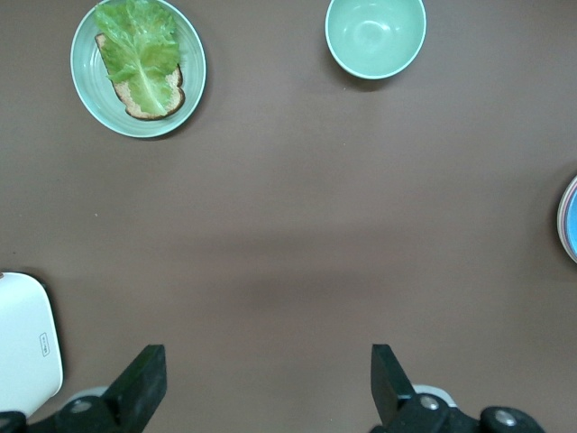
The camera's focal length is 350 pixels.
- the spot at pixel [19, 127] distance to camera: 546 mm.
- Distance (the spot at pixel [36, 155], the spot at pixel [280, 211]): 401 mm.
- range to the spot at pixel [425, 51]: 513 mm.
